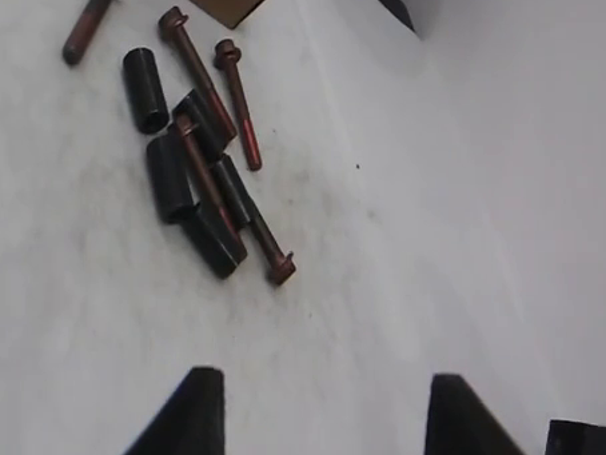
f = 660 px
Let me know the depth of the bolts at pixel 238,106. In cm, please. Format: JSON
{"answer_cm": 37}

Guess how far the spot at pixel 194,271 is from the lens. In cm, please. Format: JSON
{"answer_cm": 29}

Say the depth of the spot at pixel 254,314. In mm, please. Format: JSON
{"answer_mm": 307}

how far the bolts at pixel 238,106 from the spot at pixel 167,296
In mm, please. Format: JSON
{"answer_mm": 142}

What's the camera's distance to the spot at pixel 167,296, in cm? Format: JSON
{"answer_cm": 27}

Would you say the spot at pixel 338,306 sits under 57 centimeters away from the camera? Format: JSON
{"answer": true}

